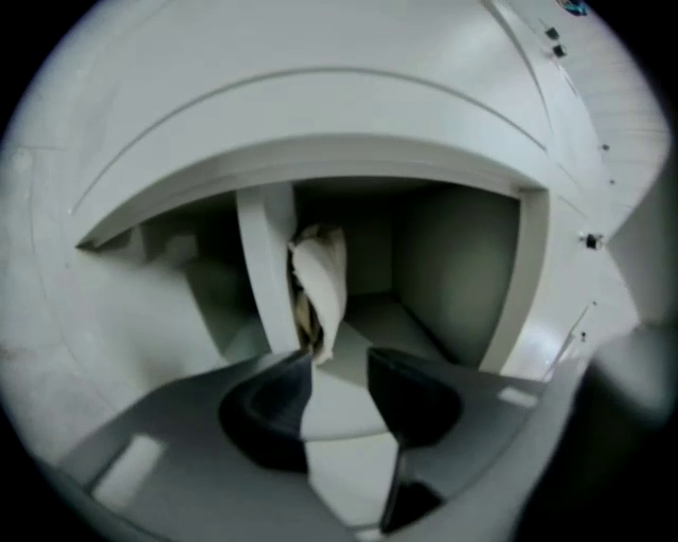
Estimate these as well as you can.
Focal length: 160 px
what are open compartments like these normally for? storing things
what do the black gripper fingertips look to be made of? They look like black rubber or soft plastic.
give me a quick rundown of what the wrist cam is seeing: The gripper is facing a white cabinet-like unit with open compartments split by a vertical divider. A crumpled off-white and tan item is standing against the divider in the middle compartment. The view is a round fisheye with dark corners, and the two black fingertips are at the bottom.
Could you figure out which of the spot at x=220, y=190 and the spot seen at x=320, y=277 is farther away? Use a full sentence. As for the spot at x=220, y=190 and the spot seen at x=320, y=277, the farther away is the spot seen at x=320, y=277.
